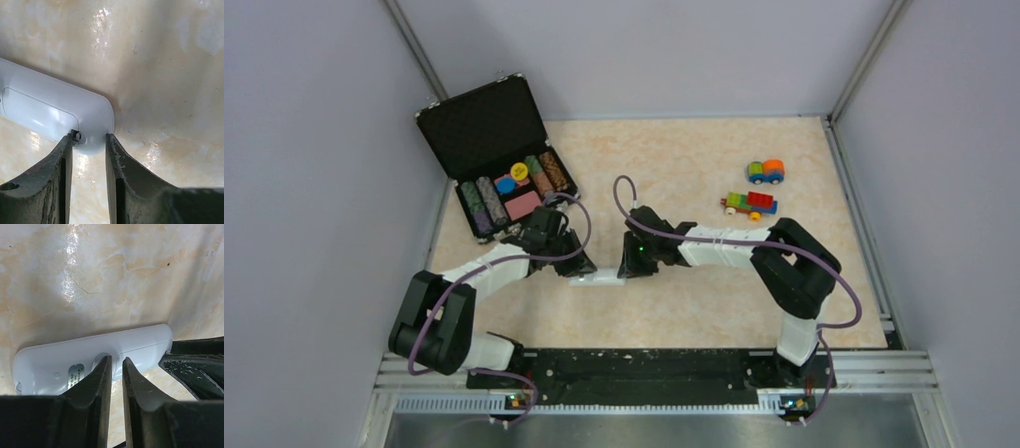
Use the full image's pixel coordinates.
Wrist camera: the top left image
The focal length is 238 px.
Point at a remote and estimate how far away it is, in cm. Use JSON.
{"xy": [44, 102], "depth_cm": 14.6}
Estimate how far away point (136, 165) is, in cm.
9.6
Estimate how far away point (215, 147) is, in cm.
12.6
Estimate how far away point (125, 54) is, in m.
0.13
